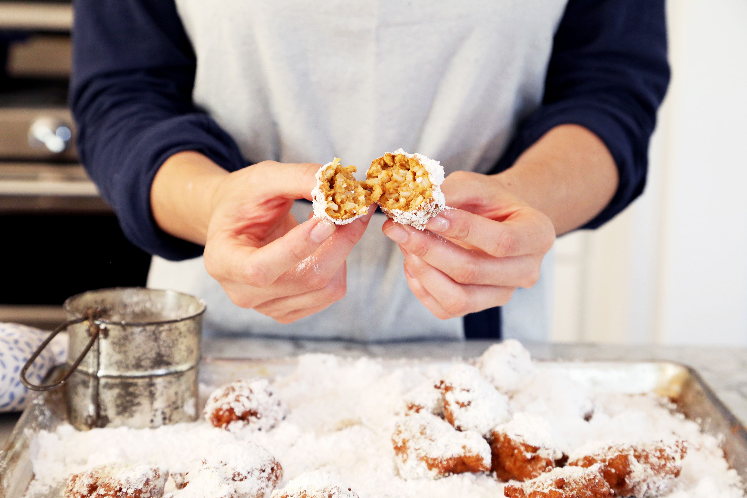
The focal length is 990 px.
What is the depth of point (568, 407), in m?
0.587
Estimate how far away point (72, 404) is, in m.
0.580
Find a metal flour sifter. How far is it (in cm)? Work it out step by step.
Position in the image: (130, 358)
Edges: (28, 387), (200, 326)
Span in pixels = √((200 − 28)² + (387 − 326)²) = 182 px
Actual span ≈ 10.5 cm
Distance from the camera = focal length × actual span ÷ span in pixels = 990 × 10.5 ÷ 182 = 57.1 cm
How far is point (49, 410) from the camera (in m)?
0.577
